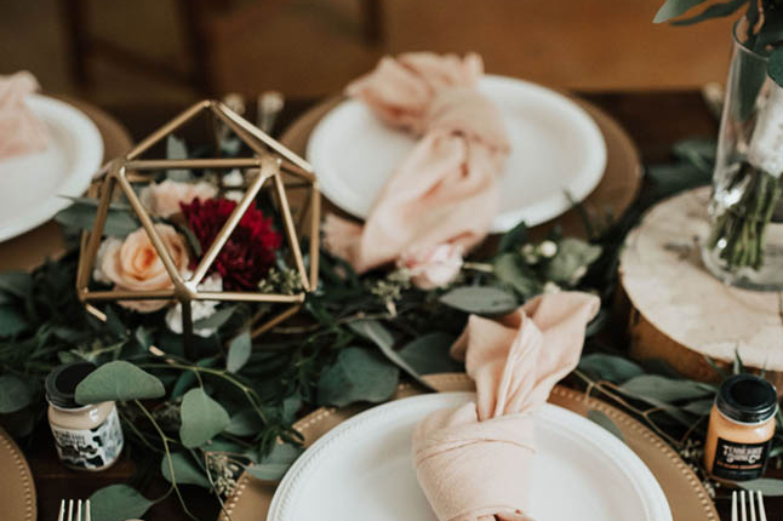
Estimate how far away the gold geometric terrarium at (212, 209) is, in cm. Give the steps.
Endpoints: (190, 107), (190, 348)
Real span ≈ 22.1 cm
Apparent span = 348 - 107 = 241 px
Focal length ≈ 1110 px
Distance from the camera = focal length · real span / apparent span = 1110 · 22.1 / 241 = 101.8 cm
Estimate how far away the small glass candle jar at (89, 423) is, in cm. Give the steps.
Endpoints: (71, 363), (99, 472)
Real span ≈ 10.0 cm
Apparent span = √((99 - 71)² + (472 - 363)²) = 113 px
Distance from the camera = focal length · real span / apparent span = 1110 · 10.0 / 113 = 98.2 cm
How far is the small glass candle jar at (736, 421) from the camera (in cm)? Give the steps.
Endpoints: (749, 374), (733, 483)
Real span ≈ 9.5 cm
Apparent span = √((749 - 733)² + (483 - 374)²) = 110 px
Distance from the camera = focal length · real span / apparent span = 1110 · 9.5 / 110 = 95.9 cm
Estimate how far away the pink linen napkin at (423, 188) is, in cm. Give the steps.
Endpoints: (424, 53), (424, 288)
Real span ≈ 26.6 cm
Apparent span = 288 - 53 = 235 px
Distance from the camera = focal length · real span / apparent span = 1110 · 26.6 / 235 = 125.6 cm
